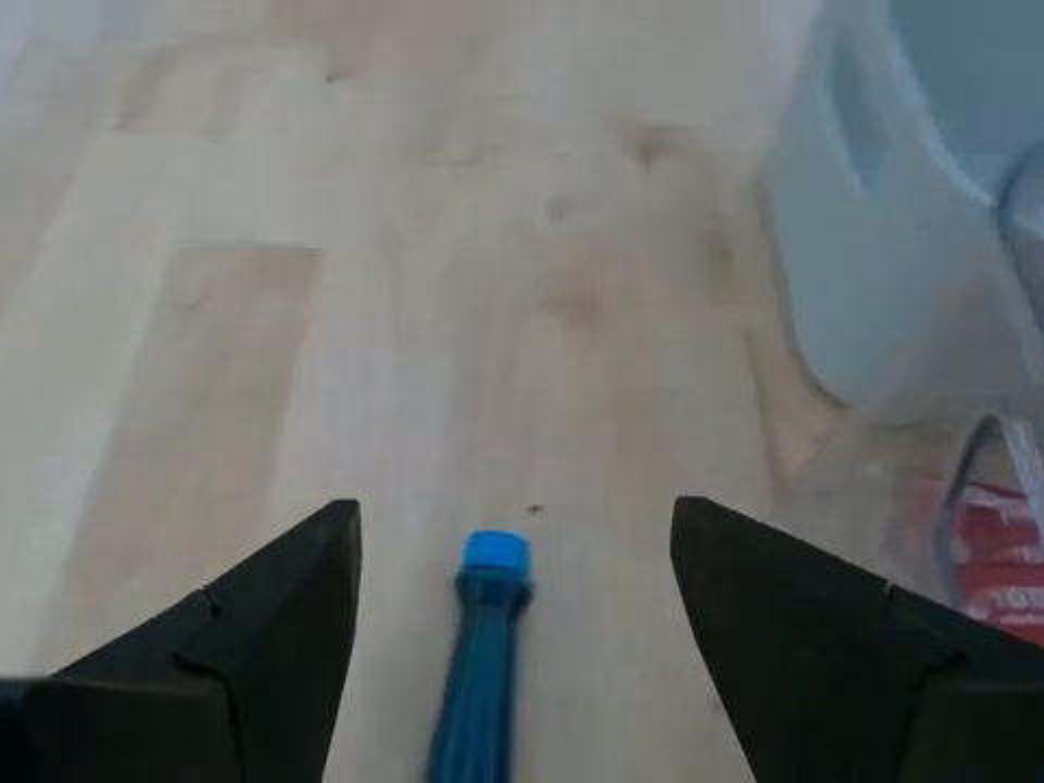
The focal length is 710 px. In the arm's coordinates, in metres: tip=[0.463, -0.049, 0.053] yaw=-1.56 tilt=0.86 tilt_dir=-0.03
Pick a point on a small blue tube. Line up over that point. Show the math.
Small blue tube: at (479, 651)
Where the gripper would land: (486, 599)
Offset right in the picture ≈ -0.002 m
Offset up in the picture ≈ -0.011 m
Picture right, in the arm's axes = (cos(yaw), sin(yaw)) = (cos(-1.56), sin(-1.56)) = (0.011, -1.000)
Picture up, in the arm's axes = (-sin(yaw), cos(yaw)) = (1.000, 0.011)
Move = offset right × picture right + offset up × picture up = -0.002 × (0.011, -1.000) + (-0.011) × (1.000, 0.011) = (-0.011, 0.002) m
New position = tip + move = (0.463, -0.049) + (-0.011, 0.002) = (0.452, -0.047) m
Distance to move = √((-0.011)² + 0.002²) = 0.011 m
Lined up to begin with (within 0.02 m)? 0.011 < 0.02, so yes
